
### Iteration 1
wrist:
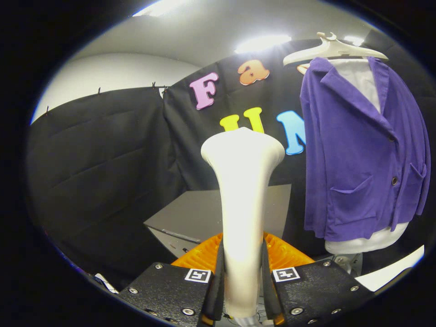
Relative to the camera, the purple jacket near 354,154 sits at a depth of 23.2 cm.
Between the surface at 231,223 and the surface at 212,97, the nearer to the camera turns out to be the surface at 231,223.
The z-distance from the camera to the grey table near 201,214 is 49.8 cm.
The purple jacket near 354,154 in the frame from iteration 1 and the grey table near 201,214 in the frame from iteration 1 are 51.1 cm apart.

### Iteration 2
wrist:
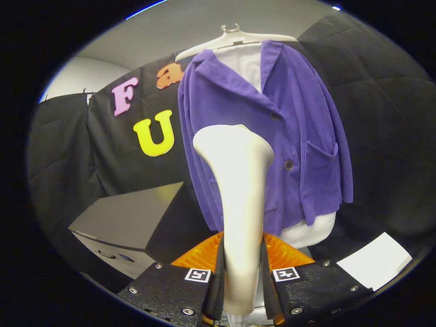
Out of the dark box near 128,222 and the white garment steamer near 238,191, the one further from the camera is the dark box.
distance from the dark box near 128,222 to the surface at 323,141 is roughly 55.7 cm
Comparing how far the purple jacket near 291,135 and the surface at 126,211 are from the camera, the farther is the surface at 126,211.

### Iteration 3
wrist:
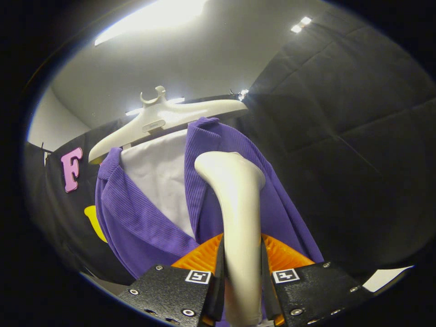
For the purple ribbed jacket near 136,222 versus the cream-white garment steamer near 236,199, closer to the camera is the cream-white garment steamer.
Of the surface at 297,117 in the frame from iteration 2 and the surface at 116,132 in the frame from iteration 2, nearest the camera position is the surface at 297,117 in the frame from iteration 2.

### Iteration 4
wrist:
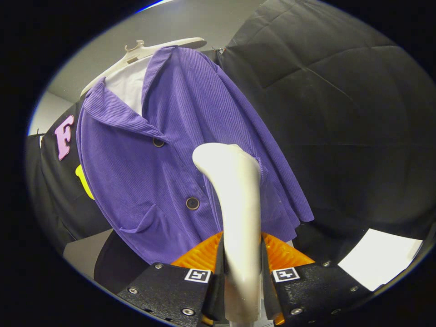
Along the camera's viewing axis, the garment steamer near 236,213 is 11.4 cm out.
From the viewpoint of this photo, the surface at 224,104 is 23.1 cm away.

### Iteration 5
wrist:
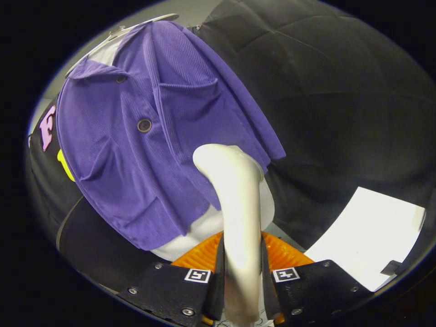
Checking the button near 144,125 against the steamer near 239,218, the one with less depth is the steamer.
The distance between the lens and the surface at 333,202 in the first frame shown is 28.0 cm.
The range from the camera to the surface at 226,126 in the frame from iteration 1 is 101.8 cm.
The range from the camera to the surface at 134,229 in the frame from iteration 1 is 86.4 cm.
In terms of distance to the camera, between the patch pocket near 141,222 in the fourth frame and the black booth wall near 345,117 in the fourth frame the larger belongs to the black booth wall.
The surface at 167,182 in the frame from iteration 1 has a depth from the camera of 112.7 cm.
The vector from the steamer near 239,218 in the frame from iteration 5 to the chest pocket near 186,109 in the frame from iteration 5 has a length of 15.4 cm.
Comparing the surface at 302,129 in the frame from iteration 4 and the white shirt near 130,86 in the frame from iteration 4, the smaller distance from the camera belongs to the white shirt near 130,86 in the frame from iteration 4.
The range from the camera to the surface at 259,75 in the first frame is 80.5 cm.
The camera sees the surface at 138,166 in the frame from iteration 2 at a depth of 94.9 cm.
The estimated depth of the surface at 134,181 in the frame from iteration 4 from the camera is 23.1 cm.
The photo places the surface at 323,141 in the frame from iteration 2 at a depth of 27.5 cm.
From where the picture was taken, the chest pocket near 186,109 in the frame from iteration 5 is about 17.4 cm away.
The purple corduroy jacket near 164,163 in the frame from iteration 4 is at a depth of 23.0 cm.
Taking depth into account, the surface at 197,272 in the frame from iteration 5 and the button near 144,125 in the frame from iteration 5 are 18.6 cm apart.
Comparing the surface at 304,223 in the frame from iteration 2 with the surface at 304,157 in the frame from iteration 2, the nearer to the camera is the surface at 304,157 in the frame from iteration 2.
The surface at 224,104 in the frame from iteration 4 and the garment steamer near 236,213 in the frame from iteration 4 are 19.7 cm apart.
